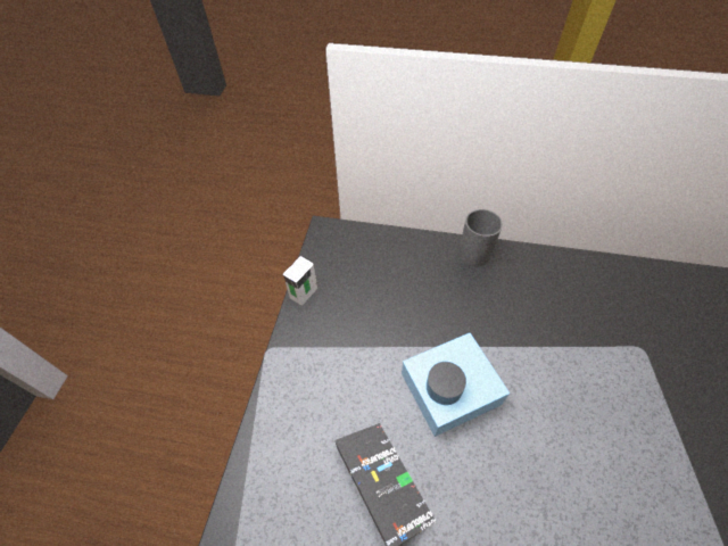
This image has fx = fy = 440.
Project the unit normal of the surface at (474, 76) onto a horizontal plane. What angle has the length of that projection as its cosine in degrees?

0

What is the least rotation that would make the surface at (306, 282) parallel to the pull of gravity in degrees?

0

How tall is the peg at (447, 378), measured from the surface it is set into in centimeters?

2.7

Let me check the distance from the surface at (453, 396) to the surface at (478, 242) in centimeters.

25.5

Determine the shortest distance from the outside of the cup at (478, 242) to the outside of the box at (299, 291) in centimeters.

24.2

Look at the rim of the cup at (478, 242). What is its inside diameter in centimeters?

5.3

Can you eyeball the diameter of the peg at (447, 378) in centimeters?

4.8

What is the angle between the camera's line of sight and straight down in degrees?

36

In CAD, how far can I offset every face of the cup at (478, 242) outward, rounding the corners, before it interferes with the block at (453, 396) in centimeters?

14.7

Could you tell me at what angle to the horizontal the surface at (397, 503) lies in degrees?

28

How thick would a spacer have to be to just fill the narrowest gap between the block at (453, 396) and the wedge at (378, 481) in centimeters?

5.3

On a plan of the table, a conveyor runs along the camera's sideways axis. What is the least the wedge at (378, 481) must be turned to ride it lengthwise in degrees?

61

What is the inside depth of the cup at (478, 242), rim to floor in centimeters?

7.8

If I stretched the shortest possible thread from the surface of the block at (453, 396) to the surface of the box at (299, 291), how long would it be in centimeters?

18.9

